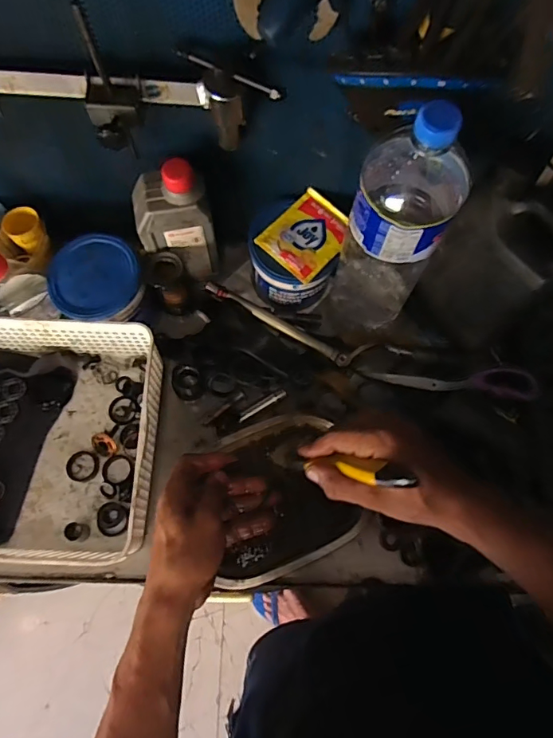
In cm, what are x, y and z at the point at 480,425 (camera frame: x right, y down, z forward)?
(21.4, 6.0, 50.5)

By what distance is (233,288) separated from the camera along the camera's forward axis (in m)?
0.62

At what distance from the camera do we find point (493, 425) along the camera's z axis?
50.2cm

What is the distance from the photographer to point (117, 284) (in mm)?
531

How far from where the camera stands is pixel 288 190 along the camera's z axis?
1.839 ft

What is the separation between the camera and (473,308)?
0.52m

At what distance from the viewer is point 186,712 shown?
3.893ft

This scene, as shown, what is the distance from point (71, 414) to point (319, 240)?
35.4 cm

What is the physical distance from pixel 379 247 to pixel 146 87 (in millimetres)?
240

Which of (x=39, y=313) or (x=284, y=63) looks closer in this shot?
(x=284, y=63)

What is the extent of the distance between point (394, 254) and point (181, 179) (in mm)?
218

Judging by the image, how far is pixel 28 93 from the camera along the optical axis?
40.7cm

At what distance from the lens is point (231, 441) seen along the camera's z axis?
0.54m

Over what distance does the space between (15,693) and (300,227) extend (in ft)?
4.33

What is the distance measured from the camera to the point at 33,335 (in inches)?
21.85

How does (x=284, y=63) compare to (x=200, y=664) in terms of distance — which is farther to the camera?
(x=200, y=664)

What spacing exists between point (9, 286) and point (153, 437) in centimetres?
22.5

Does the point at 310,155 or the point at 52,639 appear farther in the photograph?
the point at 52,639

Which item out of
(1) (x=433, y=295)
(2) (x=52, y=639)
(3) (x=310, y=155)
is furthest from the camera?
(2) (x=52, y=639)

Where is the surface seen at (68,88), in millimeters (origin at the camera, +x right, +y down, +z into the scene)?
(-173, -234, 402)

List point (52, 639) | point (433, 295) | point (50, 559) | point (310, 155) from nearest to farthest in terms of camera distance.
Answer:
point (50, 559), point (310, 155), point (433, 295), point (52, 639)

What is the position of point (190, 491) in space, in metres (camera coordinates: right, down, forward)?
(-0.078, 0.110, 0.432)

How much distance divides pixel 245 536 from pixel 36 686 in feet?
3.60
